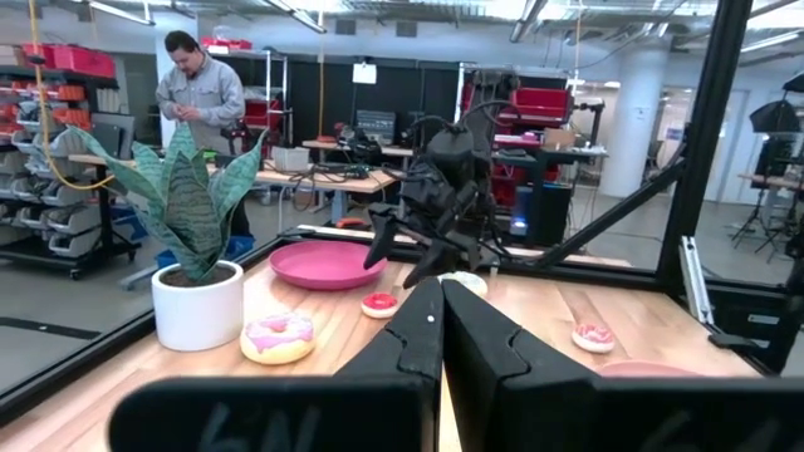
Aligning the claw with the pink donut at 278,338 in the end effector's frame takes 6 in left and 8 in down.
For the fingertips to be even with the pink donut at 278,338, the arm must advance 11 in.
